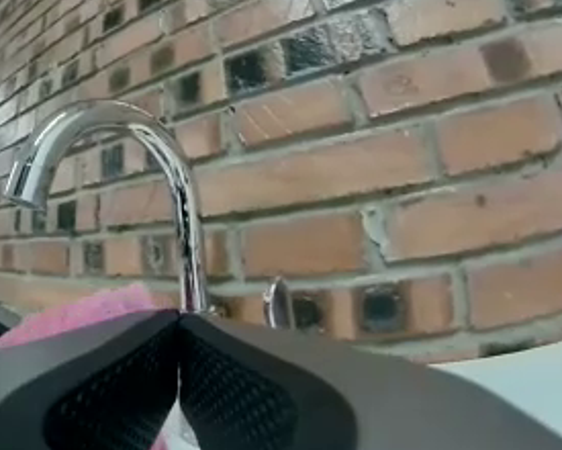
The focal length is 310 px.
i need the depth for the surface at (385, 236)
~27.0 centimetres
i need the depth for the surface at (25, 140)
~41.0 centimetres
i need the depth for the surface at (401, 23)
~26.1 centimetres
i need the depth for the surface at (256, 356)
~8.1 centimetres
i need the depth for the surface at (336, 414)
~6.2 centimetres
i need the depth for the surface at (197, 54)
~31.6 centimetres
